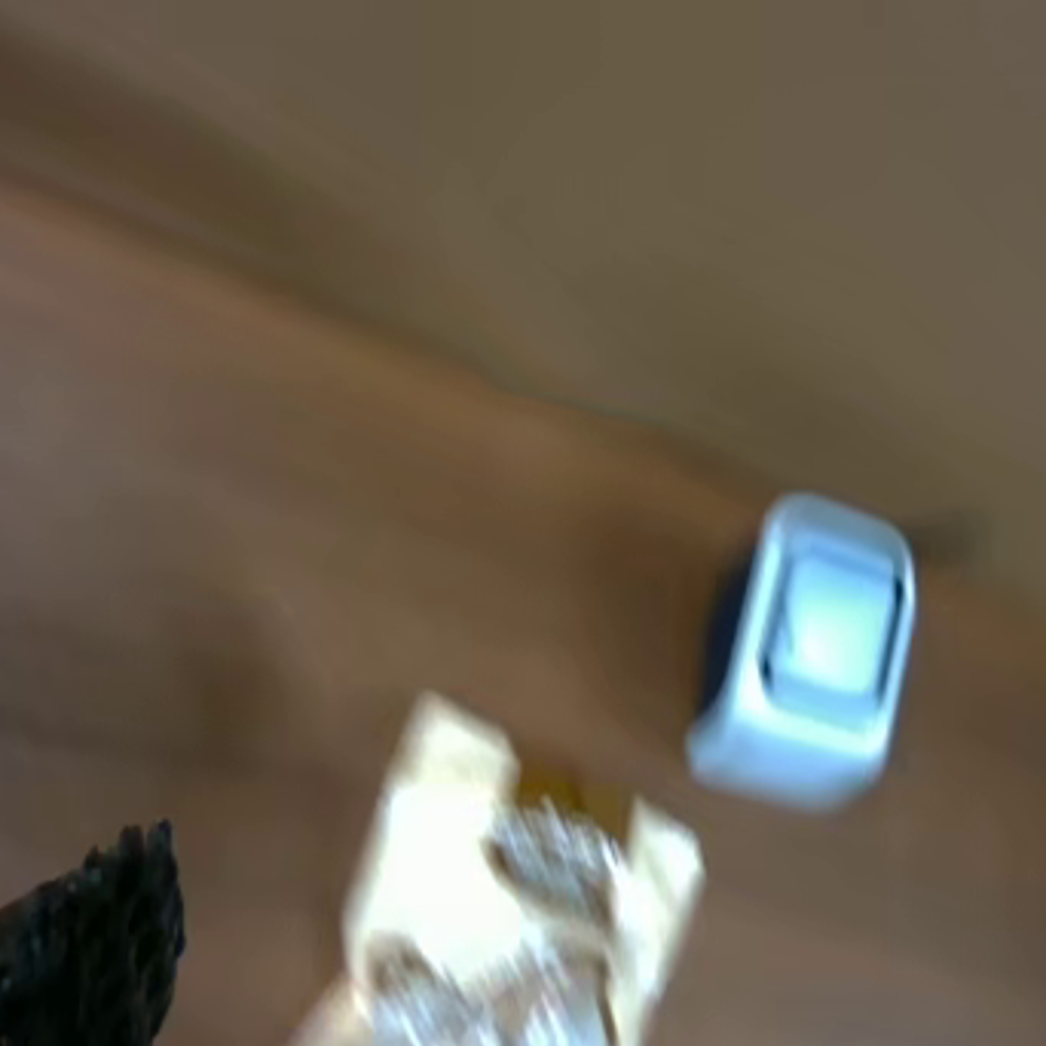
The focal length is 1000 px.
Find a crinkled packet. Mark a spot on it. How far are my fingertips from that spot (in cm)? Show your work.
Where the fingertips would meet: at (659, 904), depth ≈ 9.5 cm
Crinkled packet: at (527, 882), depth ≈ 41.5 cm
Forward = object depth - fingertip depth = 41.5 - 9.5 = 32.0 cm
Right of the fingertips ≈ -5.8 cm
Down from the fingertips ≈ 10.4 cm
Total distance = sqrt(forward^2 + right^2 + down^2) = sqrt(32.0^2 + (-5.8)^2 + 10.4^2) = 34.1 cm
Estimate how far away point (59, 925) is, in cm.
7.7
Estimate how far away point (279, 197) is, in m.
0.461
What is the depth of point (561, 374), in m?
0.540
